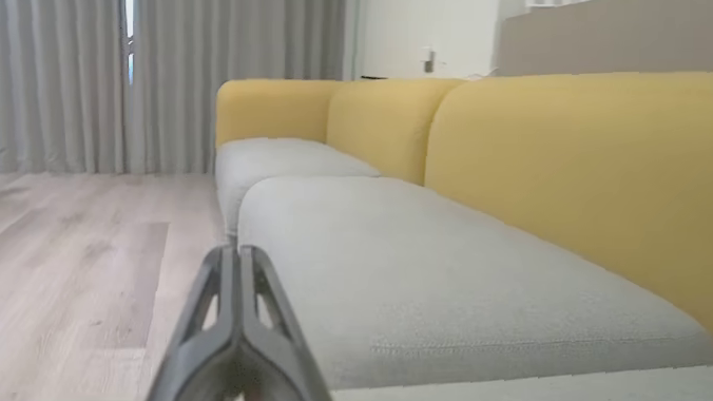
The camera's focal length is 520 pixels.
[request] Could you estimate how much farther pixel (289, 42) is from the camera than pixel (106, 354)?
[reply] roughly 8.2 feet
[request] I'd like the distance from the camera to pixel (438, 365).
[reply] roughly 2.2 feet
[request] How far off is pixel (59, 178) from whoever took this picture?
[reply] roughly 10.0 feet
